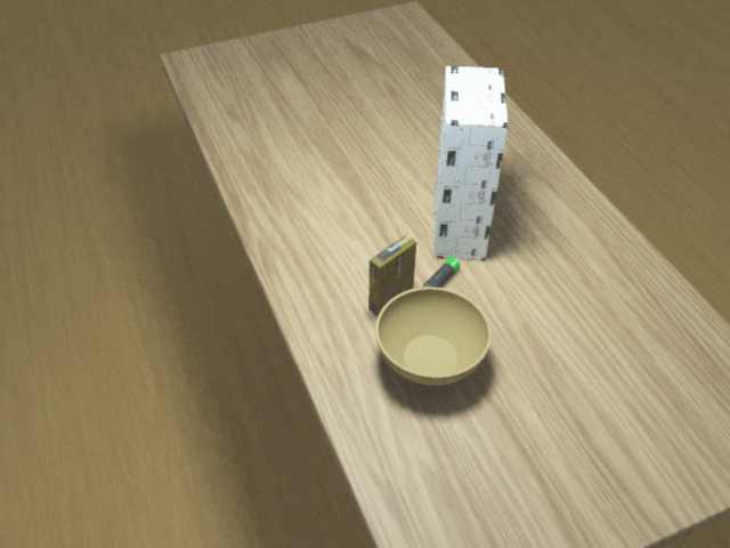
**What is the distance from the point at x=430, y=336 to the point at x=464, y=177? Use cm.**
22.3

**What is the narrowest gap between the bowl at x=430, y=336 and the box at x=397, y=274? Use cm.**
2.5

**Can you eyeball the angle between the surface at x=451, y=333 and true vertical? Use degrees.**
49

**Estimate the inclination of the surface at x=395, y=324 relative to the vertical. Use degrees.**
35

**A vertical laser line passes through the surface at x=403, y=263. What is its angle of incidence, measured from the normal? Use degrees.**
90

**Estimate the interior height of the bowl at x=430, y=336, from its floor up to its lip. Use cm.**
5.7

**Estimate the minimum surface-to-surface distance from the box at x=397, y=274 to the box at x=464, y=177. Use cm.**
7.2

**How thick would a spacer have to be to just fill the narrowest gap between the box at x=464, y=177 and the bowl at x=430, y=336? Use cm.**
11.6

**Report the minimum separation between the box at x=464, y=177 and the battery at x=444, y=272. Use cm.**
1.0

